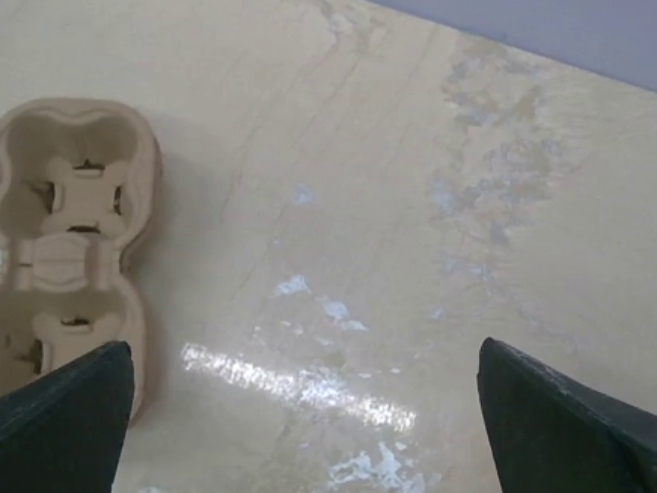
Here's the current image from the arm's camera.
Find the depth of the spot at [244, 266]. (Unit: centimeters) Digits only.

43.2

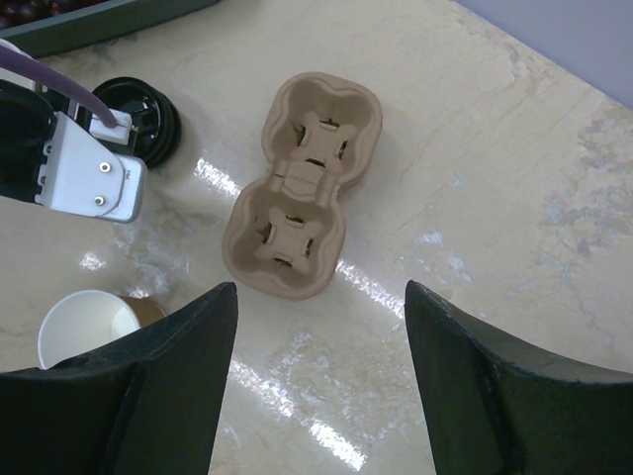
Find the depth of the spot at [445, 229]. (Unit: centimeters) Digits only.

42.3

